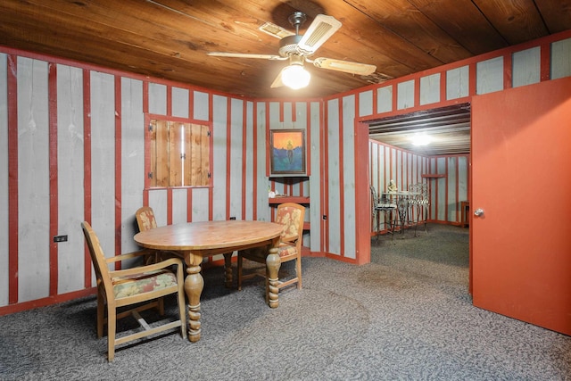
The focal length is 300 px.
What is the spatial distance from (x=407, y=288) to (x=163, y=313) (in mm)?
2683

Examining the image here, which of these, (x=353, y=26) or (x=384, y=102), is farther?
(x=384, y=102)

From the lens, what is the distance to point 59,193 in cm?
326

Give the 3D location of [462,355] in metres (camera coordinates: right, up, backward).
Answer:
(1.28, -1.20, -2.17)

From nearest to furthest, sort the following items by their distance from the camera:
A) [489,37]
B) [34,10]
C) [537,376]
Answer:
1. [537,376]
2. [34,10]
3. [489,37]

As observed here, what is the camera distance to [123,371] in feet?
6.57

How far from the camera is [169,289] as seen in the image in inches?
92.7

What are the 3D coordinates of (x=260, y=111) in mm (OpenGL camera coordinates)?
(-427, 1320, -5031)

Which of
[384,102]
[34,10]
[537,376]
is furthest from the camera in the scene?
[384,102]

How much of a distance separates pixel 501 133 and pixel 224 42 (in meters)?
2.79

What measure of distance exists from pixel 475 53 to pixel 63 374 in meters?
4.54

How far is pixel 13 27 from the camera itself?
2.60m

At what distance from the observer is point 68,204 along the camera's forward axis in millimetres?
3320

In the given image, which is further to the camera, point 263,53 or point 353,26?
point 263,53

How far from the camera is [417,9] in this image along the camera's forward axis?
235 cm

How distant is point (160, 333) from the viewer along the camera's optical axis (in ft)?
8.28

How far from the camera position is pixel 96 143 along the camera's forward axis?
3512mm

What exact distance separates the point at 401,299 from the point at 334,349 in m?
1.29

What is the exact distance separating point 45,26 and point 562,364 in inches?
190

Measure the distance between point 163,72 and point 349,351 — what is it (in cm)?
368

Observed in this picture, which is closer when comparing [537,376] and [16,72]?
[537,376]

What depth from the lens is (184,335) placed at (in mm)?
2434

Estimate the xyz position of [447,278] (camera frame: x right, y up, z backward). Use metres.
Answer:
(2.09, -1.14, -3.87)
